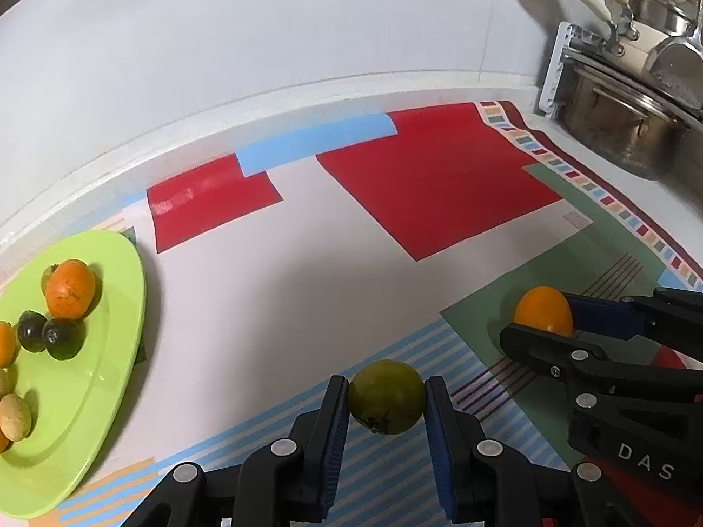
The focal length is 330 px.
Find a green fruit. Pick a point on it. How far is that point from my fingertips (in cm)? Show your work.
Where the fingertips would meet: at (385, 387), depth ≈ 13.1 cm
Green fruit: at (385, 394), depth ≈ 10.5 cm
Ahead = object depth - fingertip depth = 10.5 - 13.1 = -2.6 cm
Right of the fingertips ≈ 0.0 cm
Down from the fingertips ≈ -0.5 cm
Straight-line distance = √(ahead² + right² + down²) = √((-2.6)² + 0.0² + (-0.5)²) = 2.6 cm
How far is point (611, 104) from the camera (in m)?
0.291
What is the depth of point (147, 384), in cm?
13.8
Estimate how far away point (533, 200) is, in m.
0.254
